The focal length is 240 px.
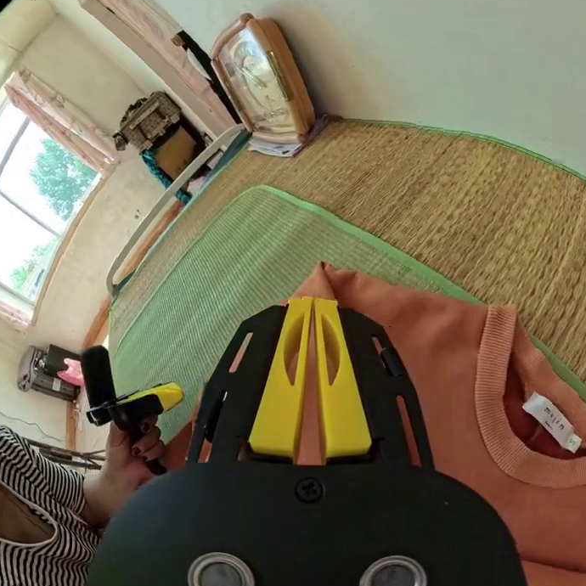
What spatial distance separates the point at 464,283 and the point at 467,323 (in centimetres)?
6.1

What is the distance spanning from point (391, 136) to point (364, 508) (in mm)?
529

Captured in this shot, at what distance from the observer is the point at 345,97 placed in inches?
17.46

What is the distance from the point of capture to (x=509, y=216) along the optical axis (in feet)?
0.680

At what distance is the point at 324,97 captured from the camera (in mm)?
486

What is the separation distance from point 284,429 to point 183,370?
1.407 ft

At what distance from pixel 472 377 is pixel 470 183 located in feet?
0.862

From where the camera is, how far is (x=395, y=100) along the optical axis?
355mm

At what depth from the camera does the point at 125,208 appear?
95.27 inches

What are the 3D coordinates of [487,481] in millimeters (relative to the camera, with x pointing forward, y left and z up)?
(115, -162, -158)

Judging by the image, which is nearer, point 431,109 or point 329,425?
point 329,425

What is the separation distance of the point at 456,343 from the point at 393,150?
358mm

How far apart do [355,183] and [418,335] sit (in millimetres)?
291

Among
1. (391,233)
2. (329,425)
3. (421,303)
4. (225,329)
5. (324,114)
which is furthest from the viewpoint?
(324,114)

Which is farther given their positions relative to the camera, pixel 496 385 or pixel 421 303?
pixel 421 303

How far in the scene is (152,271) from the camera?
759 millimetres

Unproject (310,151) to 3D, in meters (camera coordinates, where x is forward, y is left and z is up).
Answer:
(0.525, -0.037, 0.344)

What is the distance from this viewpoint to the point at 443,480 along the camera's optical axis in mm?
39

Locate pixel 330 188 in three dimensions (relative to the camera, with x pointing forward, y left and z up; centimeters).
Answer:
(41.3, -6.7, 19.2)

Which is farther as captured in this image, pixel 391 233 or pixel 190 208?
pixel 190 208

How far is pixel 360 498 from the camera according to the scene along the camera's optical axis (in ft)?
0.128

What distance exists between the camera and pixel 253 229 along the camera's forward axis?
0.493m

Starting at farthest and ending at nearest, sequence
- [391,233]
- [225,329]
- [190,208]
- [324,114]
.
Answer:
[190,208] → [324,114] → [225,329] → [391,233]
